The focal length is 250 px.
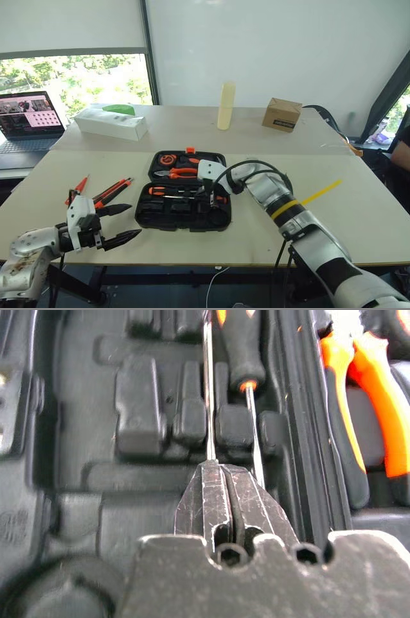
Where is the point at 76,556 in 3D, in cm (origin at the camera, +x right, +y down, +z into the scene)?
(-5.3, 4.0, 10.6)

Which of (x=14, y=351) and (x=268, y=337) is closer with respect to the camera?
(x=14, y=351)

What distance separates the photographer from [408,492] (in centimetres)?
13.4

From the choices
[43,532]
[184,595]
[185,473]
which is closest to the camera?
[184,595]

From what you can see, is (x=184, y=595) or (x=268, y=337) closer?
(x=184, y=595)

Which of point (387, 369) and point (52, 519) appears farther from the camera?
point (387, 369)

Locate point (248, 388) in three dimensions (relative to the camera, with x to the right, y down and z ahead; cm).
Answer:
(2.6, -4.0, 13.9)

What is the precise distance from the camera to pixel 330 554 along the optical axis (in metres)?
0.05

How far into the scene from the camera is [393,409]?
14.6 centimetres

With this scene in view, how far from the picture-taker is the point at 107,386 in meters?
0.14

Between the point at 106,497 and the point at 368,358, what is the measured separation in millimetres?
173

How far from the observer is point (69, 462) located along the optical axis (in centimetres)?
11.9

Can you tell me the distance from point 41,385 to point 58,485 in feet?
0.16

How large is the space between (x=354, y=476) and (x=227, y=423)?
0.07 meters

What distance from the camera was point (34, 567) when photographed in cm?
9.9

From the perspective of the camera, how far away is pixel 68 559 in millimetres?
105

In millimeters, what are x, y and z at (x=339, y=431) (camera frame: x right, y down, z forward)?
(75, -17, 136)

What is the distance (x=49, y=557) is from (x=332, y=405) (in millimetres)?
156

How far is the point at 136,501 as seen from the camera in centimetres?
11.3

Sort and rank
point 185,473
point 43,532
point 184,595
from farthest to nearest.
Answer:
point 185,473 > point 43,532 > point 184,595

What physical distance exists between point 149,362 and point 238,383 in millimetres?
49

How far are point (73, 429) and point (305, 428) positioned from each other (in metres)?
0.12

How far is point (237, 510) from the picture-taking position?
0.07 meters
